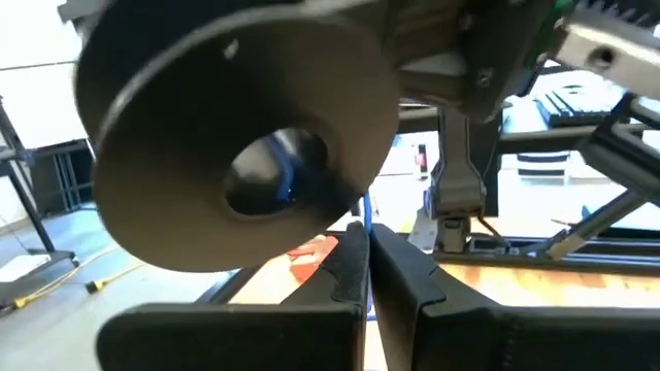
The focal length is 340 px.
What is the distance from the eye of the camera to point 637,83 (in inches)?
3.51

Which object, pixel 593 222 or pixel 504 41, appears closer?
pixel 504 41

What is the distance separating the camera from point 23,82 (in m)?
2.744

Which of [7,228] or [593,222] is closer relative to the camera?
[593,222]

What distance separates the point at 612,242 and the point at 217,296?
65.3cm

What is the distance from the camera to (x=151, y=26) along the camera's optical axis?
7.0 cm

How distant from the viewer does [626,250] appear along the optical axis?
20.05 inches

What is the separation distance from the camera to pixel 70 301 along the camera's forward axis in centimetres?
229.0

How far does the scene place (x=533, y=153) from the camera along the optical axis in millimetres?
851

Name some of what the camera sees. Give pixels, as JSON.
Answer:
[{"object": "thin blue strand", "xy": [367, 212]}]

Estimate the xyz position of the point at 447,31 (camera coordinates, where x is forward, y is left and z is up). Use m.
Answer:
(0.103, -0.036, 0.049)

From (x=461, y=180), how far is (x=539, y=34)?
1.463 feet

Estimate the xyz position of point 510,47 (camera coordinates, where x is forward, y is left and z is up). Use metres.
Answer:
(0.096, -0.051, 0.041)

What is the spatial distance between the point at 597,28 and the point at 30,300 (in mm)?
3325

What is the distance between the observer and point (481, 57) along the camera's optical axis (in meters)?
0.103

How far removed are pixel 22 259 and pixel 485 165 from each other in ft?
11.680

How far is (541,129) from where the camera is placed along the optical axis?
2.768 feet

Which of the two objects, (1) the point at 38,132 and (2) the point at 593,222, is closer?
(2) the point at 593,222
